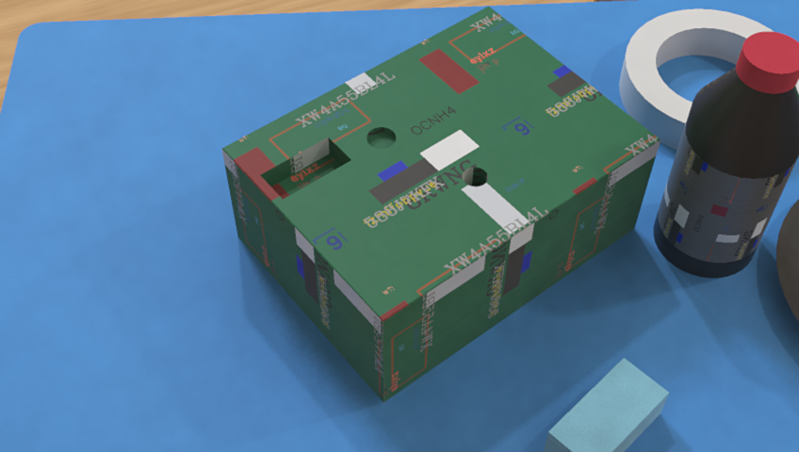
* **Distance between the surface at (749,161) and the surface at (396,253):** 182 mm
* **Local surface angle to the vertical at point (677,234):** 0 degrees
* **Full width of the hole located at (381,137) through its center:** 16 mm
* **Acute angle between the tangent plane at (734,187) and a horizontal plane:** 90 degrees
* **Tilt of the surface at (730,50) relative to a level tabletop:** 90 degrees
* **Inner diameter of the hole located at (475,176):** 14 mm
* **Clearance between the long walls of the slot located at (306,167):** 21 mm
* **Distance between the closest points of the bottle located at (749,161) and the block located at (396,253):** 11 mm
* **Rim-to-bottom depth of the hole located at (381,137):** 5 mm
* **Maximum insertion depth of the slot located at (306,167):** 13 mm
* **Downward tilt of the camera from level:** 52 degrees
